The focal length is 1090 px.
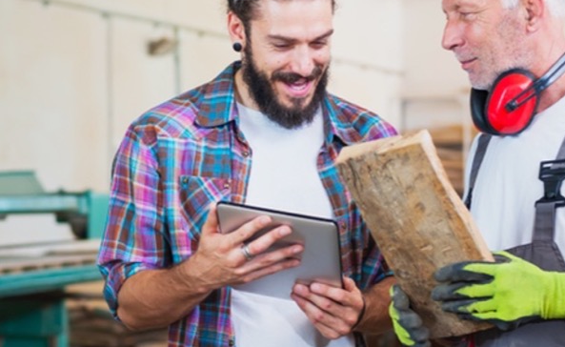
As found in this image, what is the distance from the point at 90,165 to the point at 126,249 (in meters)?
5.49

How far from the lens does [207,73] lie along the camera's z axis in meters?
8.69

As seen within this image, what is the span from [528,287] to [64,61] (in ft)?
18.9

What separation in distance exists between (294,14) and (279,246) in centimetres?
48

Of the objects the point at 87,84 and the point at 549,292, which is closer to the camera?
the point at 549,292

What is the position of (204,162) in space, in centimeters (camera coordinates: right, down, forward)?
(-15, -2, 207)

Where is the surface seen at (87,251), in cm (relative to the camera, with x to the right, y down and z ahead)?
(-92, 37, 518)

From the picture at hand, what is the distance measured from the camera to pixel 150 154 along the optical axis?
2.06 m

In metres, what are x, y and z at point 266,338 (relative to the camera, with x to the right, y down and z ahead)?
(-0.03, 0.31, 2.03)

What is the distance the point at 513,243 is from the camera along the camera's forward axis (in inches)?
72.7

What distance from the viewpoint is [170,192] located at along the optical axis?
2053mm

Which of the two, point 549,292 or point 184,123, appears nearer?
point 549,292

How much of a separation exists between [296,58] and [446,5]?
307mm

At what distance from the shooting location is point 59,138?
23.2 feet

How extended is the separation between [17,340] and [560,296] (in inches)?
144

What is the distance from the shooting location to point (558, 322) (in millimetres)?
1776

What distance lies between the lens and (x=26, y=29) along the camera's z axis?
266 inches

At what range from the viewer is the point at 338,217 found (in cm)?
209

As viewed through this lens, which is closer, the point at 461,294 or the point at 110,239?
the point at 461,294

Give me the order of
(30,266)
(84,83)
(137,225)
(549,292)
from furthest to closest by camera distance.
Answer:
(84,83) > (30,266) > (137,225) > (549,292)

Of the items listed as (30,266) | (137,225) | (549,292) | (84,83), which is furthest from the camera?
(84,83)

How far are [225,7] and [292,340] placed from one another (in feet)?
2.33

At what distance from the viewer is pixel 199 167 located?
2077 mm
